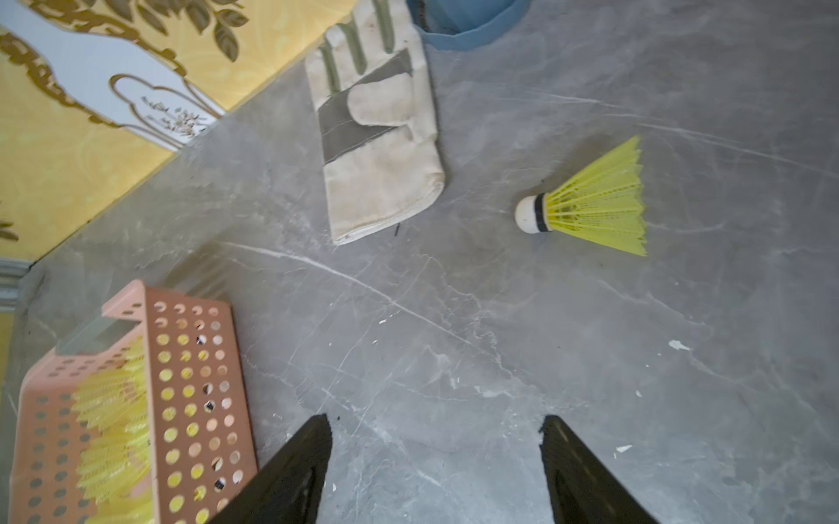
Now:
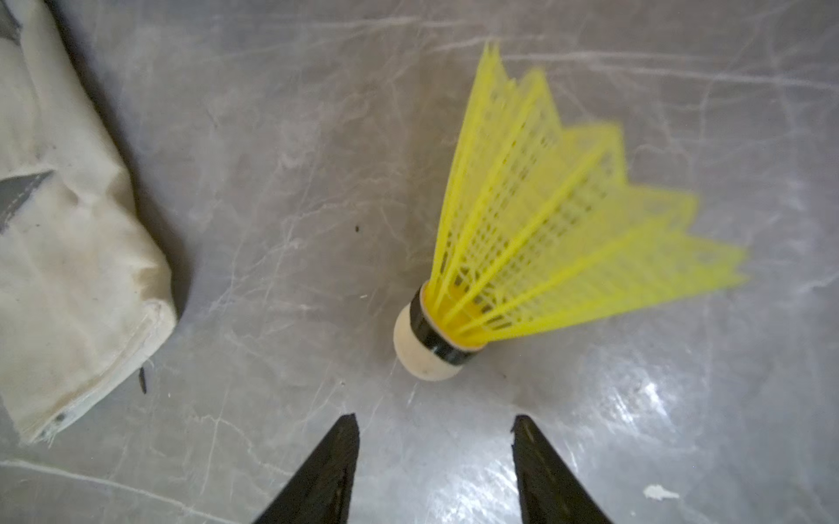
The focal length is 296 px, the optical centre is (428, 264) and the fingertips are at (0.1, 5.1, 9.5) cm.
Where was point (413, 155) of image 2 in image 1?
[582, 154]
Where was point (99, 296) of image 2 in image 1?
[404, 181]
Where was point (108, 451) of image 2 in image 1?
[360, 262]
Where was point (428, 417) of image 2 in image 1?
[551, 278]
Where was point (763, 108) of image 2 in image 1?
[765, 167]
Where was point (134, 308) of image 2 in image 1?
[418, 190]
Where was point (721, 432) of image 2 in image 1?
[720, 317]
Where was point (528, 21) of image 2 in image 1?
[655, 112]
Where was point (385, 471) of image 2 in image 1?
[518, 302]
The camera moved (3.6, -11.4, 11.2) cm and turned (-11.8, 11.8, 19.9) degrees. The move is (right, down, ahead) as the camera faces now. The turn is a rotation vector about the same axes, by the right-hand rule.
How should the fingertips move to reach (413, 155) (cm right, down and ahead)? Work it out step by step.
In image 1: (582, 154)
Lens distortion: small, but non-square pixels can throw off triangulation
Estimated depth ≈ 10.6 cm
Right of the camera ≈ -0.5 cm
Down from the camera ≈ -3.7 cm
Offset = (right, down, depth) - fingertips = (-0.5, -3.7, 10.6) - (0.1, 5.1, 9.5) = (-0.6, -8.8, 1.1) cm
Would the fingertips close on that exact spot? no
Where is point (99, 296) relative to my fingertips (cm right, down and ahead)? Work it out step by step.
In image 1: (404, 181)
Lens distortion: small
Corrected for the turn = (404, 181) rotated by (11.8, -11.8, -19.9) degrees = (294, 132)
Parallax in x = 294 - 99 = 195 px
Pixels from centre = 294 - 428 = -134 px
Depth = (focal length * move right - pixels from centre * move ahead) / parallax = (296 * 3.6 - (-134) * 11.2) / 195 = (1065.6 - (-1500.8)) / 195 = 2566.4 / 195 = 13.2 cm
Right of the camera ≈ -14.8 cm
Down from the camera ≈ 1.3 cm
Offset = (right, down, depth) - fingertips = (-14.8, 1.3, 13.2) - (0.1, 5.1, 9.5) = (-14.9, -3.8, 3.7) cm
Would the fingertips close on that exact spot? no
